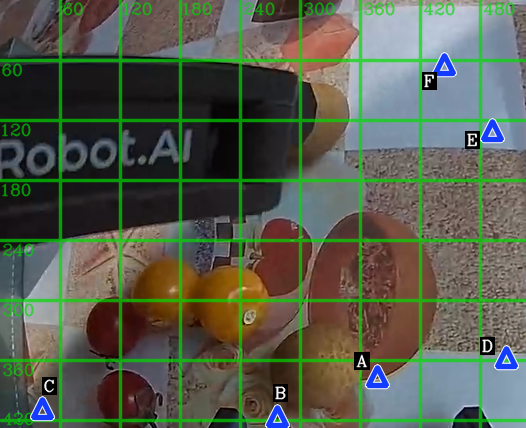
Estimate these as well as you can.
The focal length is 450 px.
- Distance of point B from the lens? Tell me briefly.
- Looks like 13.6 centimetres.
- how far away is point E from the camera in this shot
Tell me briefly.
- 13.4 centimetres from the camera.
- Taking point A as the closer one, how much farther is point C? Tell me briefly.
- About 5.7 centimetres further away.
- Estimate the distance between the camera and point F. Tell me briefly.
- About 14.8 centimetres.
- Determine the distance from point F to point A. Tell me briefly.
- Just about 11.2 centimetres.
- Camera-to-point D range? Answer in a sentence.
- I'd say 11.2 centimetres.
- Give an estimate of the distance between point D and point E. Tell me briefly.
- Close to 7.4 centimetres.
